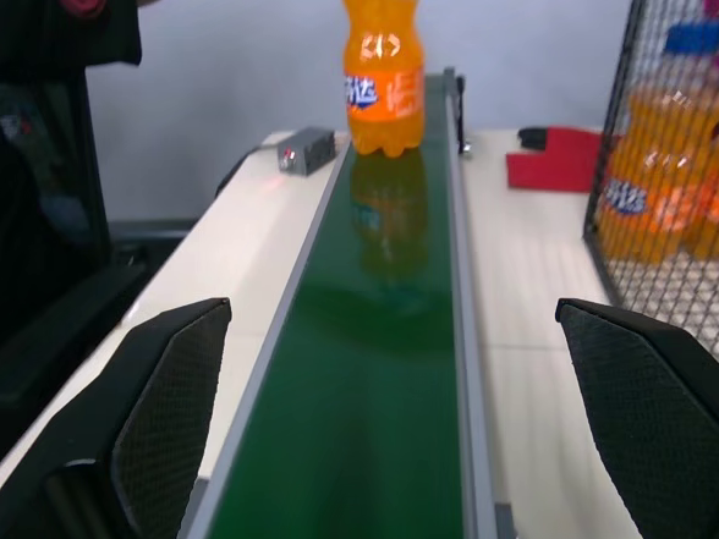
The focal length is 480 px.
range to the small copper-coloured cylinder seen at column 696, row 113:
Small copper-coloured cylinder not visible
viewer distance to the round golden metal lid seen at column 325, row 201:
Can't see any round golden metal lid
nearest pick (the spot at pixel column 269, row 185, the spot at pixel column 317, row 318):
The spot at pixel column 317, row 318
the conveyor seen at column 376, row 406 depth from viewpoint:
7.1 inches
